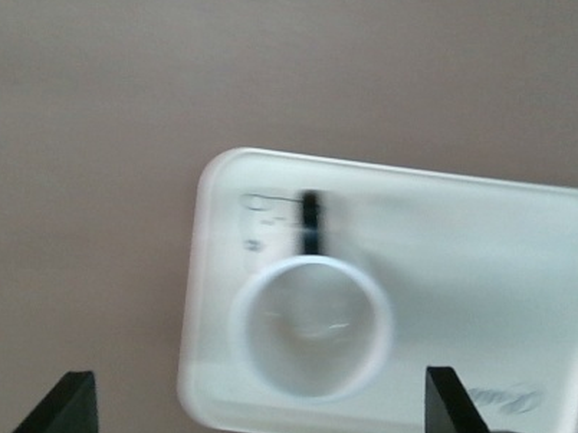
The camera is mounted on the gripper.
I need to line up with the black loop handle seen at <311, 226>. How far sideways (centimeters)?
For the black loop handle seen at <311, 226>: 1.9 cm right.
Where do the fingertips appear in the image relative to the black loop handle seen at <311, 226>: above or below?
The fingertips appear below the black loop handle seen at <311, 226> in the image.
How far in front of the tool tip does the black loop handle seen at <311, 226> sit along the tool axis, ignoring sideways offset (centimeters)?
Approx. 24.5 cm.
